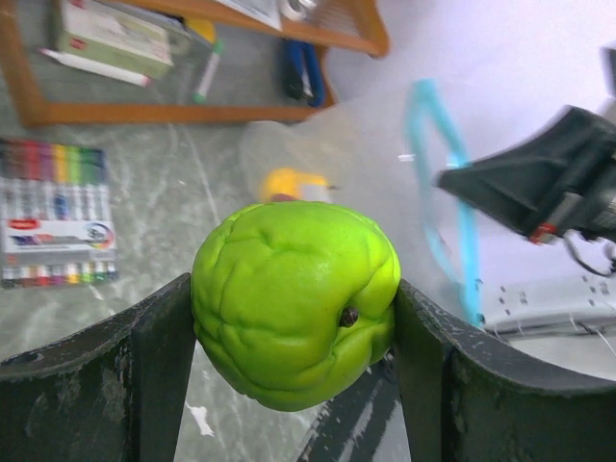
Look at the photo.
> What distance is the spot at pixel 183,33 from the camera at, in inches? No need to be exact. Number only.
21
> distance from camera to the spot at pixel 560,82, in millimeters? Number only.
677
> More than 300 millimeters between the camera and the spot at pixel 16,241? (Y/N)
Y.
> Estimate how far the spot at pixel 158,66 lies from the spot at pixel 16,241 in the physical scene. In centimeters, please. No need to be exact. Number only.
25
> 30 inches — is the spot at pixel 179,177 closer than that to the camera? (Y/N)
Y.
